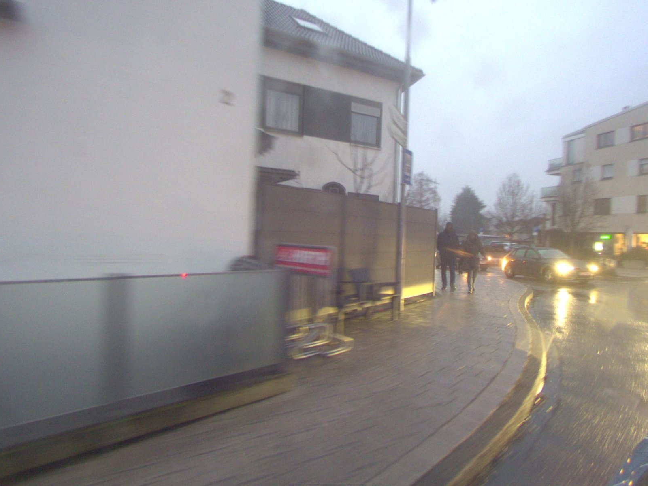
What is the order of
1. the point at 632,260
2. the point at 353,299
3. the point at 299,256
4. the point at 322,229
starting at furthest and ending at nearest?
the point at 632,260 > the point at 353,299 > the point at 322,229 > the point at 299,256

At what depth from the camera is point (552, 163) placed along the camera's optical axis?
4424cm

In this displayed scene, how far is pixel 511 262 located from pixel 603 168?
27.6m

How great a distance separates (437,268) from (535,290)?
4337 mm

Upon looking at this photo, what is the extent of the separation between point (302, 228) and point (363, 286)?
1211 millimetres

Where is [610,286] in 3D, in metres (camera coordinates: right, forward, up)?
(10.42, 14.38, -1.51)

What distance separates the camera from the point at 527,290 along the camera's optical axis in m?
11.4

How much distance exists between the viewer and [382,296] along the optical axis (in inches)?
290

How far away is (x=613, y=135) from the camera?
40543mm

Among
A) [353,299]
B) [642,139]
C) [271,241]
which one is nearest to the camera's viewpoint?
[271,241]

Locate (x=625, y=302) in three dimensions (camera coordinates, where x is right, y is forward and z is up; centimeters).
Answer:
(785, 1027, -148)

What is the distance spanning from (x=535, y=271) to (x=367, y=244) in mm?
12597

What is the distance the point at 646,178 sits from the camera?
1329 inches

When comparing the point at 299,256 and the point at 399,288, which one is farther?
the point at 399,288

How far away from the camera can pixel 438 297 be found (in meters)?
8.78

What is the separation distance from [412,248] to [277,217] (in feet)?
12.7

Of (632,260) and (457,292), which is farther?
(632,260)

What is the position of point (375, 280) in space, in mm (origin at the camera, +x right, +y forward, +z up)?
(941, 7333, -662)

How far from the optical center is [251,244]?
513cm

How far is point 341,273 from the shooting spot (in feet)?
21.6

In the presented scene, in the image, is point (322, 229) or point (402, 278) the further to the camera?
point (402, 278)

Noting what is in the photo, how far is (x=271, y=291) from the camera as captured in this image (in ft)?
17.3

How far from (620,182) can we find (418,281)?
3761 centimetres
